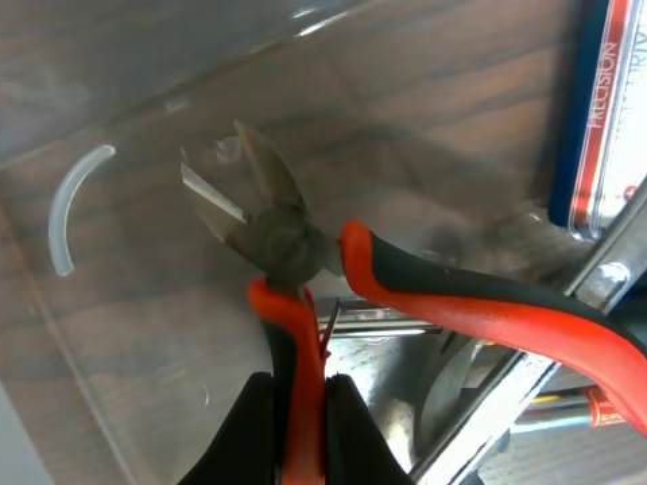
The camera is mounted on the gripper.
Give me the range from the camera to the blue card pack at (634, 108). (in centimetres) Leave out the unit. 11
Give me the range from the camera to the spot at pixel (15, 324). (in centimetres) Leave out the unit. 12
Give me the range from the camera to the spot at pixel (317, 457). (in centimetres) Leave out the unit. 8
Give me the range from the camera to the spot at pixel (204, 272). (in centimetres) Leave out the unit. 12
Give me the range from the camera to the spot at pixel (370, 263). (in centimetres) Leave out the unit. 9
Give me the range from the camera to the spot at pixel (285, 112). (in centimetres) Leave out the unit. 12
